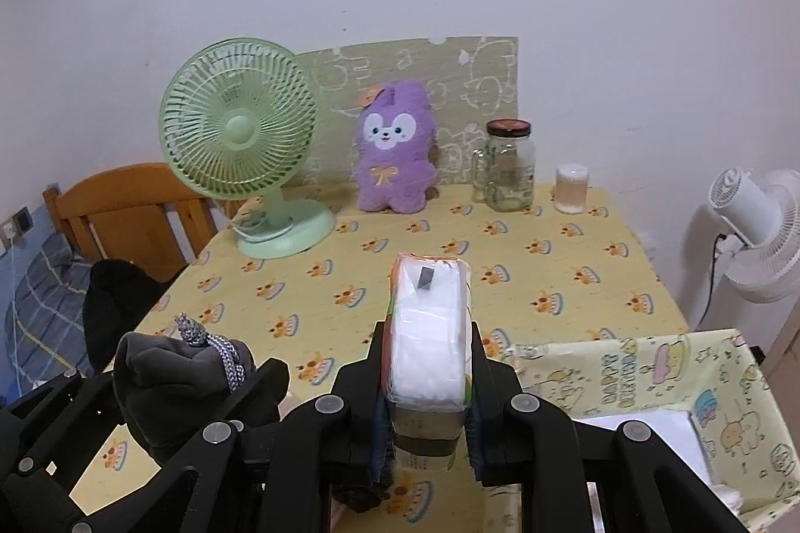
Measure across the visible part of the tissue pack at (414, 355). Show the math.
Physical span ≈ 2.2 cm
Opposite edges: (384, 354), (470, 357)
Span in the image = √((470 - 384)² + (357 - 354)²) = 86 px
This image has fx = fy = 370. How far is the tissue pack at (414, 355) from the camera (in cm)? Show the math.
Depth = focal length × physical span / span in the image = 370 × 2.2 / 86 = 9.5 cm
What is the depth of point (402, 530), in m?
0.200
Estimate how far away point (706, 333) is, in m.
0.203
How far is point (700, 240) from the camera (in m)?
0.699
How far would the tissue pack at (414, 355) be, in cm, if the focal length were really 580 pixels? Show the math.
Depth = focal length × physical span / span in the image = 580 × 2.2 / 86 = 14.8 cm
